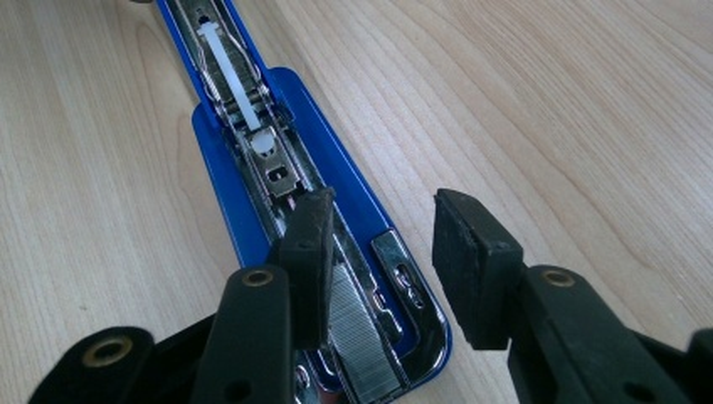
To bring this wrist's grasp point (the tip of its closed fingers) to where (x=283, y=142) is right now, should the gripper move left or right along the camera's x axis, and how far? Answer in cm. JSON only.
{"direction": "left", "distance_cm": 3.4}

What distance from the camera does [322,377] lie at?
10.6 cm

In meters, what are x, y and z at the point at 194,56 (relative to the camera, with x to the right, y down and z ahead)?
(-0.059, -0.054, 0.133)

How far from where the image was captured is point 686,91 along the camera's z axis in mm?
151

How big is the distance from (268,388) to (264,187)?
3.40 inches

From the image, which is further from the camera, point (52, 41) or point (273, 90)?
point (52, 41)

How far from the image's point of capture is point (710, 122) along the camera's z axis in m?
0.15

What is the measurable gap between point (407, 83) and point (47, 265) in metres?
0.17

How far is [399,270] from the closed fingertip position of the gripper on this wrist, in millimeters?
20

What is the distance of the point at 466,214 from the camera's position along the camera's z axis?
85mm

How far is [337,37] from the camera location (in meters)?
0.17

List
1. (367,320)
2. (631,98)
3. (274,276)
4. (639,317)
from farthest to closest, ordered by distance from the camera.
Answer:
(631,98) > (639,317) > (367,320) > (274,276)

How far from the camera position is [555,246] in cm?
13.7

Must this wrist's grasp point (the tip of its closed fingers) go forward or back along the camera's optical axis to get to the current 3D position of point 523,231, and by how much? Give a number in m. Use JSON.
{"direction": "forward", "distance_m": 0.026}

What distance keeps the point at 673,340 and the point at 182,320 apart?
0.17 meters

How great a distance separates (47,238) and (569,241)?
206mm

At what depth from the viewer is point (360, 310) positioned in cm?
10.5

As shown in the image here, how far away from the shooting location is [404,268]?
0.12 metres

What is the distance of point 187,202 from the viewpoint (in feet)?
0.49

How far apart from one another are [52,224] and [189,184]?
5.8 cm

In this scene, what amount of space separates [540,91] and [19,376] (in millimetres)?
232

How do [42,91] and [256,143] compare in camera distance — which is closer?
[256,143]

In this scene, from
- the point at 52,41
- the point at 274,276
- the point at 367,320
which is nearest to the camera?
the point at 274,276

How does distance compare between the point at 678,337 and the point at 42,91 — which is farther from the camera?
the point at 42,91

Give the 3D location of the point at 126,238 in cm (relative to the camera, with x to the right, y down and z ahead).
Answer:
(-9.1, 1.4, 14.6)

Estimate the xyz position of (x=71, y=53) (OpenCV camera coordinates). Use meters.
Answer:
(-0.136, -0.072, 0.173)

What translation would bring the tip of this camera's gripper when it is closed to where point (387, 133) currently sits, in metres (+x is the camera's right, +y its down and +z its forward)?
(0.005, -0.037, 0.040)
